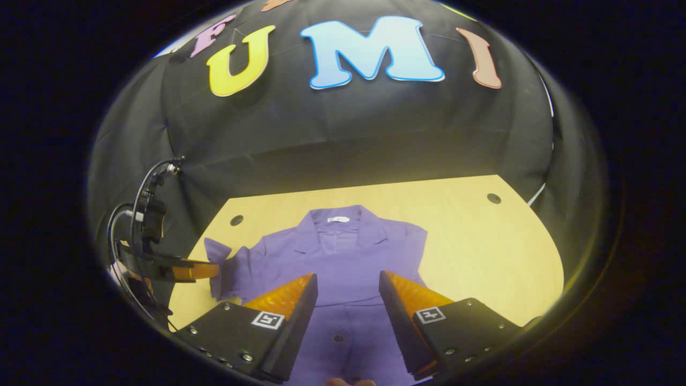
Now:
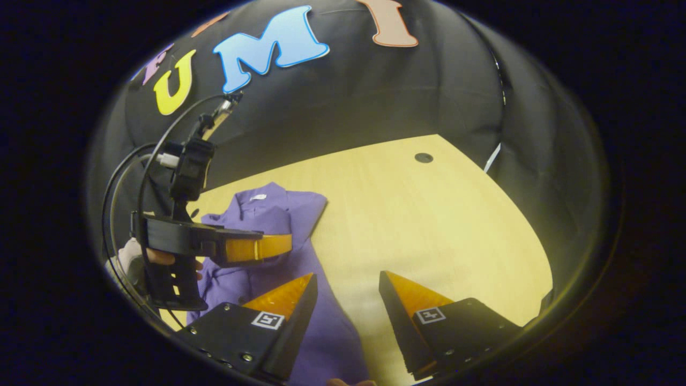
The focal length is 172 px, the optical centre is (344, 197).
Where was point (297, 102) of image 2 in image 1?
[397, 121]
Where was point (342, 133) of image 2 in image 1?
[427, 162]
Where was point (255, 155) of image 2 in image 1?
[330, 167]
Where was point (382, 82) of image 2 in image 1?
[472, 120]
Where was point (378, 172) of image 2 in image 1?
[463, 209]
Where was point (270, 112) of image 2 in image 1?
[364, 125]
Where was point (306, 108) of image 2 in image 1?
[404, 130]
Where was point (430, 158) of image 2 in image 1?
[498, 200]
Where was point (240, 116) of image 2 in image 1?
[326, 119]
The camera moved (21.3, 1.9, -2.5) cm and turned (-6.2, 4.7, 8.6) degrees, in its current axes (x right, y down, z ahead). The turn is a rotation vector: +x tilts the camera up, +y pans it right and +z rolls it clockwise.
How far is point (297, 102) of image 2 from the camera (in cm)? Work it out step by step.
In image 1: (397, 121)
Lens distortion: too large to triangulate
Estimated depth ~ 42.7 cm
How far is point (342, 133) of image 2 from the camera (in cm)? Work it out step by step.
In image 1: (427, 162)
Lens distortion: too large to triangulate
Estimated depth ~ 53.5 cm
